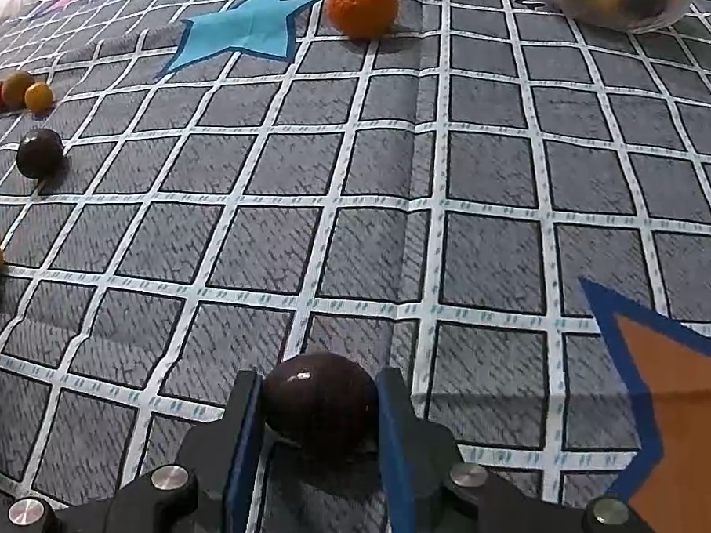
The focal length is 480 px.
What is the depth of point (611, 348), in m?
0.123
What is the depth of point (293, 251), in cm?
16.4
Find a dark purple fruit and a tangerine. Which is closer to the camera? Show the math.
Dark purple fruit: pixel (322, 403), depth ~ 10.6 cm
Tangerine: pixel (361, 3), depth ~ 22.4 cm
Depths: 10.6 < 22.4
Answer: dark purple fruit
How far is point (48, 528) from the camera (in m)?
0.060
